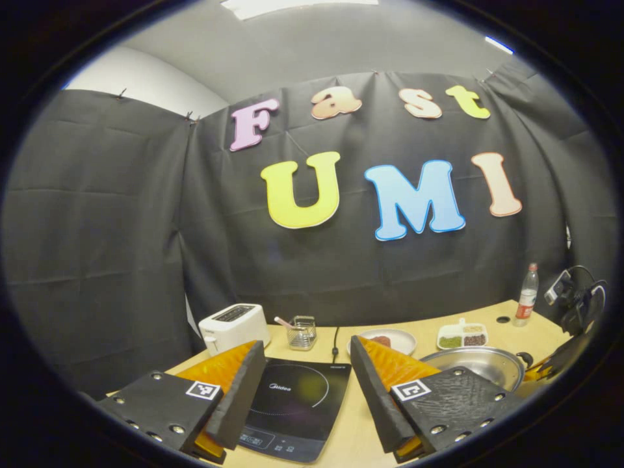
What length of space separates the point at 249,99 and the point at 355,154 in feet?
2.842

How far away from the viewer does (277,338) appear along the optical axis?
686 mm

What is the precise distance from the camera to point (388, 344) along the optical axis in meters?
0.517

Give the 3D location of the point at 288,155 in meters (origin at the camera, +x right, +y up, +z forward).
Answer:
(-0.102, 0.405, 0.872)

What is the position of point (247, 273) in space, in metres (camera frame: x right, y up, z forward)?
(-0.280, -0.195, 0.865)

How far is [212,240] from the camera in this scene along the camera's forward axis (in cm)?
91.6

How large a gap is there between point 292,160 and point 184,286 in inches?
35.55

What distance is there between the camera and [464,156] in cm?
67.4

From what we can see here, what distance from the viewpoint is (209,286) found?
908 millimetres

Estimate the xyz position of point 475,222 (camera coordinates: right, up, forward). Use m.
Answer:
(0.659, 0.056, 0.646)

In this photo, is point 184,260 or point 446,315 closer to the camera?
point 446,315

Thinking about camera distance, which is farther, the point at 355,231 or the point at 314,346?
the point at 355,231

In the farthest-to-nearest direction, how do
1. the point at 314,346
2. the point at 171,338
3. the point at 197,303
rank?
the point at 197,303 → the point at 171,338 → the point at 314,346

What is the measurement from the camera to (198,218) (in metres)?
0.943

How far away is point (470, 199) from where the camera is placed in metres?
0.659

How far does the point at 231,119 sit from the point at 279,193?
71.4 centimetres

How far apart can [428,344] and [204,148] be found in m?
1.501

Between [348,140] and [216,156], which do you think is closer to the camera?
[348,140]

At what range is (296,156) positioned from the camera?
862 millimetres

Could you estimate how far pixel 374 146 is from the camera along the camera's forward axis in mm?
780

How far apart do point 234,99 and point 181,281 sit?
2.774m

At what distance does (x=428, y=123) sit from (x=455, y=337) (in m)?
0.979

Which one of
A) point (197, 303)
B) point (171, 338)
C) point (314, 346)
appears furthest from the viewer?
point (197, 303)
